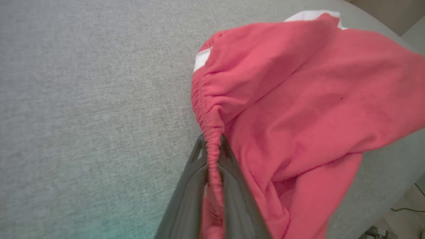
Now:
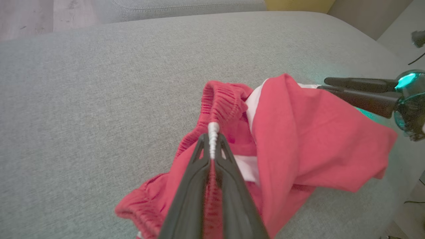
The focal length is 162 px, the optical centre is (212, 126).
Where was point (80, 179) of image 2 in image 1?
[48, 67]
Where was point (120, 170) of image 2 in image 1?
[96, 66]
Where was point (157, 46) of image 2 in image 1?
out of view
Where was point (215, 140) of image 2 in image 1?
moved
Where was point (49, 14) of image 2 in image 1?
out of view
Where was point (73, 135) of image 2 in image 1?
[52, 29]
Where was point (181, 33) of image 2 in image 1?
out of view
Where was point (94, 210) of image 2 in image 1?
[55, 98]
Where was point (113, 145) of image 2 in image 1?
[94, 44]
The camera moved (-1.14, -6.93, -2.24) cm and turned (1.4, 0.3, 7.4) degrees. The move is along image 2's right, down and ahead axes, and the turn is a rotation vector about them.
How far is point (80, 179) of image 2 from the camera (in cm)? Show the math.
Same point in image 1: (48, 67)
Lens distortion: too large to triangulate
Depth ≈ 13.3 cm
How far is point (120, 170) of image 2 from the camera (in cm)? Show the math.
Same point in image 1: (96, 66)
Lens distortion: small
Corrected for the turn = (96, 66) rotated by (-1.4, -0.3, -7.4) degrees = (89, 86)
Disparity in y = 86 - 170 = -84 px
Pixels from centre = 86 - 126 = -40 px
Depth = (focal length * move down - pixels from centre * move ahead) / disparity = (162 * (-6.93) - (-40) * (-2.24)) / (-84) = (-1122.66 - 89.6) / (-84) = -1212.26 / (-84) = 14.4 cm
